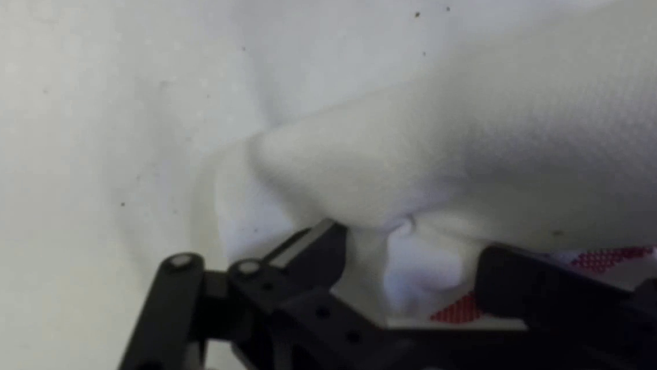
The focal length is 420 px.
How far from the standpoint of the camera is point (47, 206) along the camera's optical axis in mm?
170

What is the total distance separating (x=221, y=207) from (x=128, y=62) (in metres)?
0.066

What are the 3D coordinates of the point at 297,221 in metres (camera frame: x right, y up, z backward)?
(-0.011, -0.013, -0.152)

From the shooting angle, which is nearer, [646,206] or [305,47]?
[646,206]

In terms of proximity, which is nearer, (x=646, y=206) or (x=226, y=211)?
(x=646, y=206)

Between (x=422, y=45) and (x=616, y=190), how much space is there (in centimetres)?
7.3

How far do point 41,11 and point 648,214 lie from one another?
8.34 inches

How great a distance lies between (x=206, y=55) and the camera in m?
0.154

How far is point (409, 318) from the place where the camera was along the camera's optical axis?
0.495 ft

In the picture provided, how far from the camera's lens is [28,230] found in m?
0.173

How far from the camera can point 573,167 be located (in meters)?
0.110

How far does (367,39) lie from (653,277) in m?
0.116

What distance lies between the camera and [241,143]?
154 millimetres

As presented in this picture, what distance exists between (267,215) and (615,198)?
0.342ft

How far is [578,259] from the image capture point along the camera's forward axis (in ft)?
0.438

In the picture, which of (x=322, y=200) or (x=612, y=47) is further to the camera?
(x=322, y=200)

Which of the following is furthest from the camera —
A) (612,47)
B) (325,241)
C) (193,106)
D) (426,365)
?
(193,106)

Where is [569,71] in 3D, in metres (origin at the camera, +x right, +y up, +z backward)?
(0.059, 0.028, -0.104)

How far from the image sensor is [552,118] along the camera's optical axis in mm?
106

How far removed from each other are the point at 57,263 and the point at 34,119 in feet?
0.194

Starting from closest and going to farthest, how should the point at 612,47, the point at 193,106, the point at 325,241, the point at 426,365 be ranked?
the point at 426,365 → the point at 612,47 → the point at 325,241 → the point at 193,106

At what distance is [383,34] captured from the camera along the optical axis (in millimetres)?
146

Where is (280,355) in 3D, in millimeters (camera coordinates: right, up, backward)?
(-11, -41, -101)
